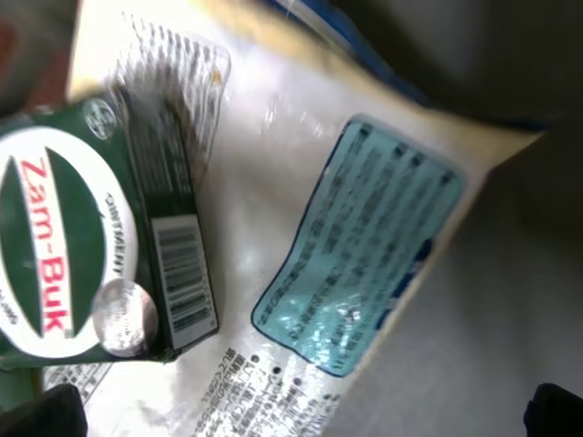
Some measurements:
With col = 1 - int(2 * x / width), which index would the printed barcode get, column 0 or column 1? Column 1
Tap the printed barcode on its left side, camera view. Does the printed barcode end up farther or closer, relative to the green packet at pixel (73, 213)? Farther
Claim one says the printed barcode is the smaller object; claim two says the green packet at pixel (73, 213) is the smaller object. Which is right, claim one or claim two? Claim one
Which would take fewer copies to span the length of a table: the green packet at pixel (73, 213) or the printed barcode? The green packet
